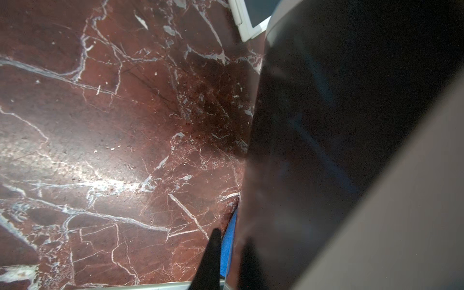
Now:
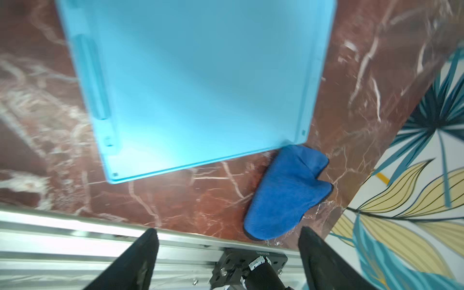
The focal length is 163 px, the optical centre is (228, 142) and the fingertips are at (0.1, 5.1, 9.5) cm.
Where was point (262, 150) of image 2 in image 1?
[226, 201]
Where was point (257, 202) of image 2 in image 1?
[225, 245]
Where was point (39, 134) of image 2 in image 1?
[33, 232]
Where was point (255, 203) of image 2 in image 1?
[223, 246]
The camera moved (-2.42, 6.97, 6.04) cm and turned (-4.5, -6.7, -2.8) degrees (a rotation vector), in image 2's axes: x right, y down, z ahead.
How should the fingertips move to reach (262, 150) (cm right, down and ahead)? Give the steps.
Match in image 1: (226, 201)
Lens distortion: small, but non-square pixels can throw off triangulation
Depth ≈ 25.6 cm
Right of the camera ≈ 5.4 cm
Down from the camera ≈ 1.1 cm
Offset = (right, down, depth) − fingertips = (5.4, 1.1, 25.6) − (0.1, 5.1, 9.5) = (5.3, -4.0, 16.1) cm
Is that point where the fingertips would close? no
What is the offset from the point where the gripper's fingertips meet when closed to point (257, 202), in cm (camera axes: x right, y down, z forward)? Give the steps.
Match in image 1: (225, 245)
Lens distortion: small, but non-square pixels can throw off triangulation
Depth ≈ 26.5 cm
Right of the camera ≈ 4.7 cm
Down from the camera ≈ 9.1 cm
Offset = (right, down, depth) − fingertips = (4.7, 9.1, 26.5) − (0.1, 5.1, 9.5) = (4.6, 4.0, 17.0) cm
Is that point where the fingertips would close? no
